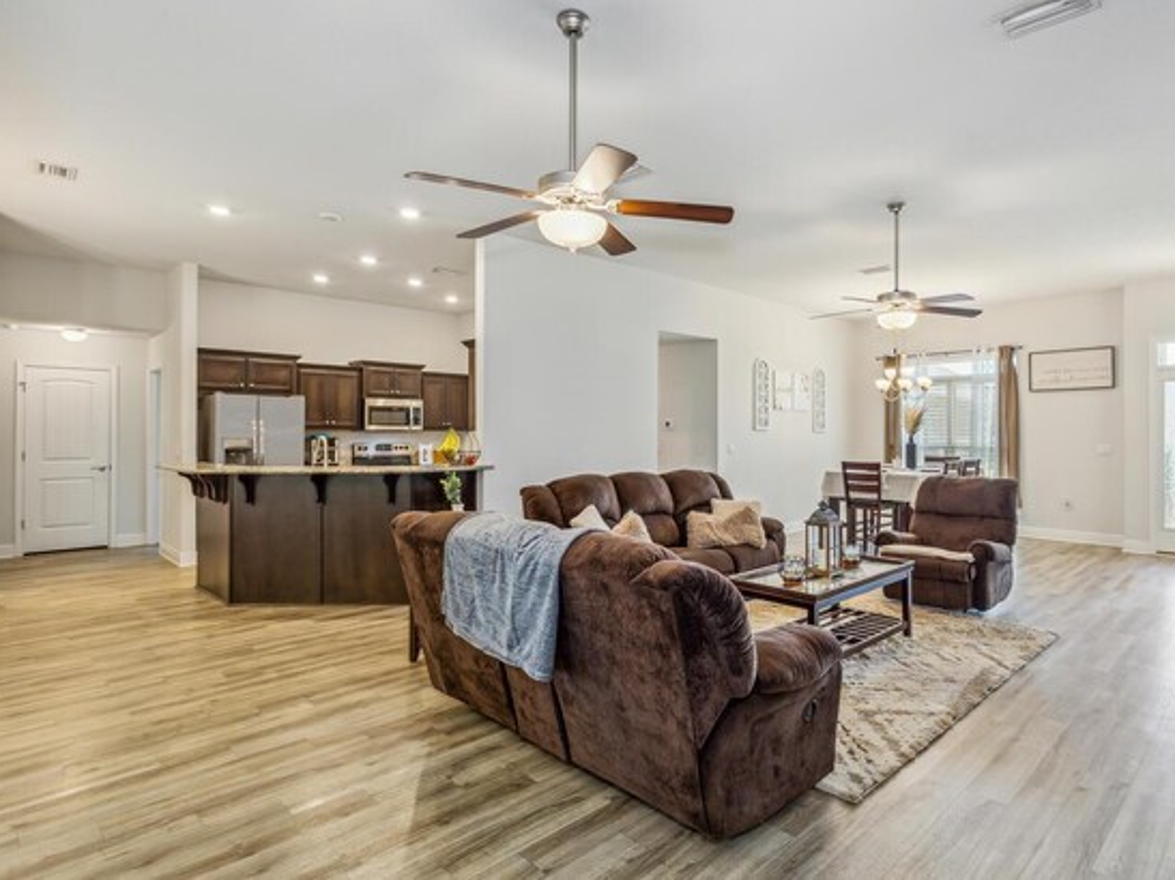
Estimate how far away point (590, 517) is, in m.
4.996
